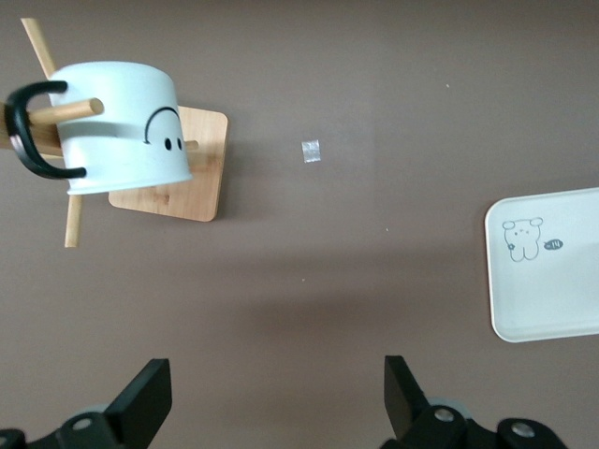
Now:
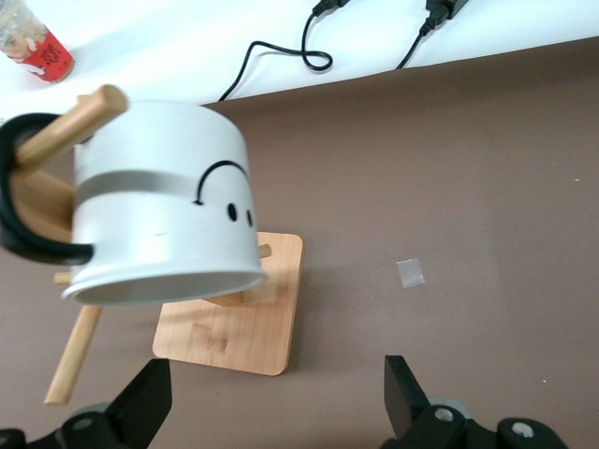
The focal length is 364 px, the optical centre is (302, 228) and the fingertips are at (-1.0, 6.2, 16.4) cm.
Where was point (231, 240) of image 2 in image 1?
[170, 163]
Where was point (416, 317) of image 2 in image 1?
[311, 184]
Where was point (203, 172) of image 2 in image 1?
[147, 120]
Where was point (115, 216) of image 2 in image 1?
[95, 152]
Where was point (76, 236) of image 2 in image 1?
[68, 160]
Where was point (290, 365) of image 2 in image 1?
[218, 214]
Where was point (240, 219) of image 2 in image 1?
[174, 147]
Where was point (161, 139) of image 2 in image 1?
[116, 99]
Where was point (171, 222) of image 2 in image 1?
[131, 156]
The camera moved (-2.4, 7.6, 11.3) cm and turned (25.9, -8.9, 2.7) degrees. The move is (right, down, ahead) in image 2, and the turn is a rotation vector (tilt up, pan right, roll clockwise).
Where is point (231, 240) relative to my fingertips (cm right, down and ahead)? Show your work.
Match in image 1: (170, 163)
Lens distortion: small
Corrected for the turn = (170, 163) rotated by (-25.9, 8.9, -2.7) degrees = (230, 335)
Disparity in y = 335 - 240 = 95 px
Pixels from centre = 335 - 228 = 107 px
Depth = (focal length * move down - pixels from centre * move ahead) / disparity = (364 * 7.6 - 107 * 11.3) / 95 = (2766.4 - 1209.1) / 95 = 1557.3 / 95 = 16.4 cm
Right of the camera = (x - centre x) * depth / focal length = (231 - 302) * 16.4 / 364 = -3.2 cm
Down from the camera = (y - centre y) * depth / focal length = (240 - 228) * 16.4 / 364 = 0.5 cm
From the fingertips = (right, down, depth) - fingertips = (-3.2, 0.5, 16.4) - (-1.0, 6.2, 16.4) = (-2.2, -5.7, 0.0) cm
Between the fingers? no
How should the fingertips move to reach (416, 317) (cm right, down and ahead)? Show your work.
Match in image 1: (311, 184)
Lens distortion: small
Corrected for the turn = (311, 184) rotated by (-25.9, 8.9, -2.7) degrees = (373, 353)
Disparity in x = 373 - 416 = -43 px
Pixels from centre = 373 - 302 = 71 px
Depth = (focal length * move right - pixels from centre * move ahead) / disparity = (364 * (-2.4) - 71 * 11.3) / (-43) = (-873.6 - 802.3) / (-43) = -1675.9 / (-43) = 39.0 cm
Right of the camera = (x - centre x) * depth / focal length = (416 - 302) * 39.0 / 364 = 12.2 cm
Down from the camera = (y - centre y) * depth / focal length = (317 - 228) * 39.0 / 364 = 9.5 cm
From the fingertips = (right, down, depth) - fingertips = (12.2, 9.5, 39.0) - (-1.0, 6.2, 16.4) = (13.2, 3.3, 22.6) cm
Between the fingers? no
